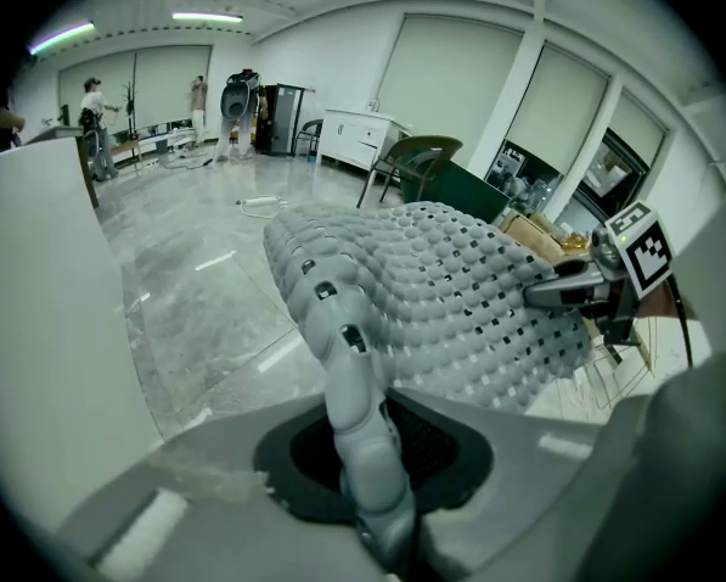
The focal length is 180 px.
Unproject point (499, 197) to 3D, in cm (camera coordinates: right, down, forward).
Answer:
(115.4, -79.4, 125.1)

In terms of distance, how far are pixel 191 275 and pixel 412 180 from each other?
136.1cm

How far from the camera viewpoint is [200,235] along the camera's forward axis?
26.59 inches

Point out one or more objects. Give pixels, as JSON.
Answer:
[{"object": "mat", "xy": [445, 295]}]

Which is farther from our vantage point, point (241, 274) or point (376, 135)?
point (376, 135)

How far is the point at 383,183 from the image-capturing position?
2214mm

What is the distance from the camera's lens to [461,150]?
5.429ft

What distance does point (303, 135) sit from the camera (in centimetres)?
218.1

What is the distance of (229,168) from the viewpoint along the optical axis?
4.847 feet

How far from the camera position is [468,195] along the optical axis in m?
1.345

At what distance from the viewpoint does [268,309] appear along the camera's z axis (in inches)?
20.92

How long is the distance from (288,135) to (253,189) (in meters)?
1.814

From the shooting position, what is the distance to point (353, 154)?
6.138ft

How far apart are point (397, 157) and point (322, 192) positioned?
2.205 feet

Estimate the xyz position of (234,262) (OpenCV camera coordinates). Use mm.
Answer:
(-502, -113, 624)

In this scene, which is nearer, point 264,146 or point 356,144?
point 356,144

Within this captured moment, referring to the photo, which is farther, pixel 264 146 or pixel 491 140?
pixel 264 146

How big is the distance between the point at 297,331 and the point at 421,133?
8.483 feet
